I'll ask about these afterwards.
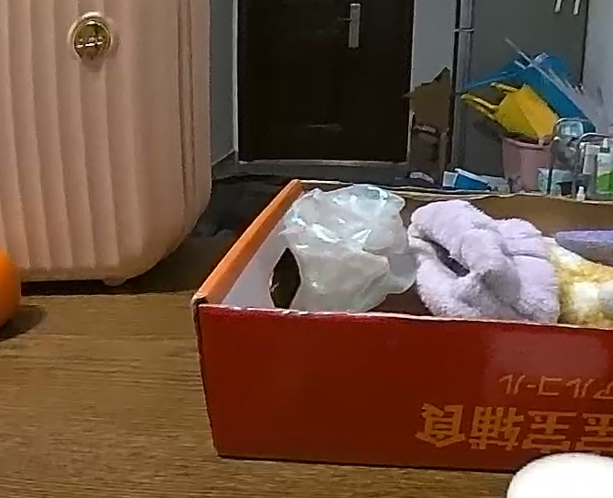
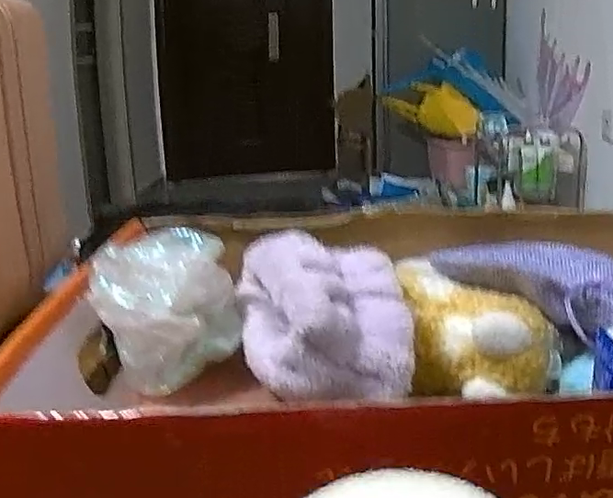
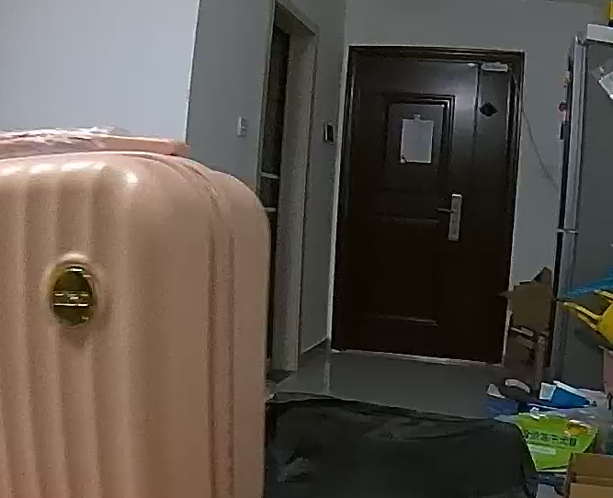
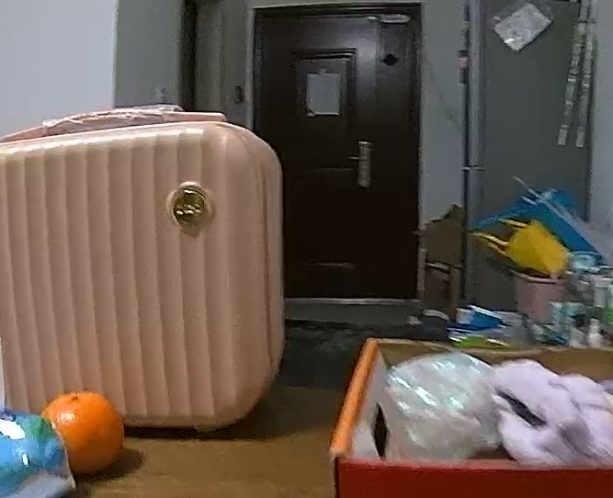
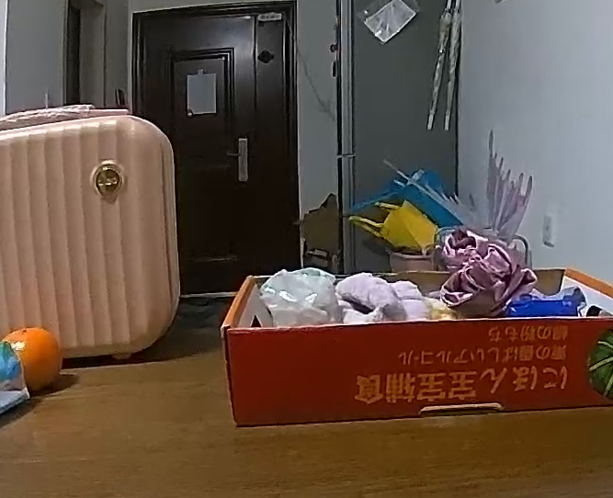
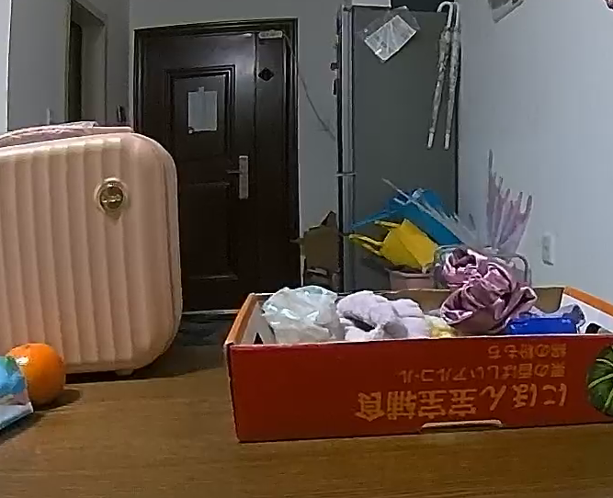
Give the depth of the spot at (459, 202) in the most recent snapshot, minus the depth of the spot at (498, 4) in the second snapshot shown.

0.47 m

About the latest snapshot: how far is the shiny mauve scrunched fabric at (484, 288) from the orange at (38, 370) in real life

about 0.39 m

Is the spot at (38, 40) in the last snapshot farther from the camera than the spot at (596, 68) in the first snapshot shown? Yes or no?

yes

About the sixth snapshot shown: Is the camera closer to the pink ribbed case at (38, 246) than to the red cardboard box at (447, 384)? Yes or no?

no

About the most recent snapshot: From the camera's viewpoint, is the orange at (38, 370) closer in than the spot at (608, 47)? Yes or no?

yes

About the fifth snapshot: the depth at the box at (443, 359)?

about 0.47 m

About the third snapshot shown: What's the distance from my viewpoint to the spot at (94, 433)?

about 0.29 m

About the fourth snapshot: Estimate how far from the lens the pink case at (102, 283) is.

about 0.51 m

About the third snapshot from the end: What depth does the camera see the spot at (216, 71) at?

about 4.21 m

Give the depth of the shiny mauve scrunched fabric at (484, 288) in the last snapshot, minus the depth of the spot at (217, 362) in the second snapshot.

0.24 m

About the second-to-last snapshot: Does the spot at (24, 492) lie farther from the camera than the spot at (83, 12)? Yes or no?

no

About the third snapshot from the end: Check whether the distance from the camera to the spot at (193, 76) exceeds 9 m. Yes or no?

no

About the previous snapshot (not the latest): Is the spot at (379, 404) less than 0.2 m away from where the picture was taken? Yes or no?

no

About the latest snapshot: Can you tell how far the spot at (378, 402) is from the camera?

about 0.47 m

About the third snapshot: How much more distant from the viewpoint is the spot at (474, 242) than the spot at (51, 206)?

about 4.26 m

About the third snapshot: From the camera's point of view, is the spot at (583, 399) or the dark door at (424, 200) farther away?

the dark door at (424, 200)

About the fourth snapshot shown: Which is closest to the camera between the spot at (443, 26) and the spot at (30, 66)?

the spot at (30, 66)

